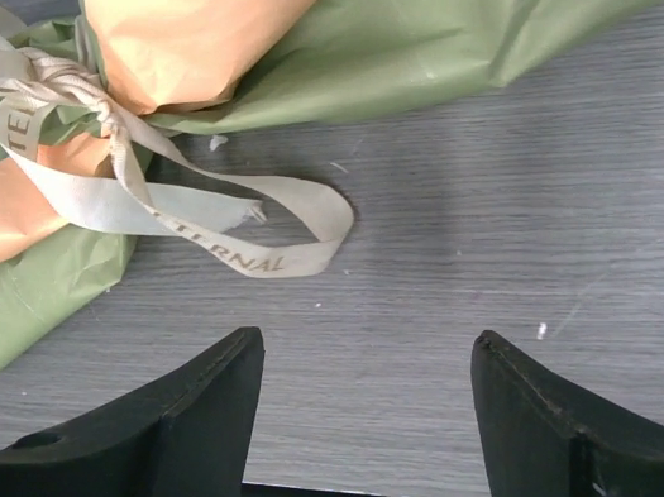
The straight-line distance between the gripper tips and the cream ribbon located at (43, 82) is 158 millimeters.
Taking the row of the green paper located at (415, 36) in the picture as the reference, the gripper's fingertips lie below it.
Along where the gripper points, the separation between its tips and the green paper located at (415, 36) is 106 millimeters.
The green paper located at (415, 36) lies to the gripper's right.
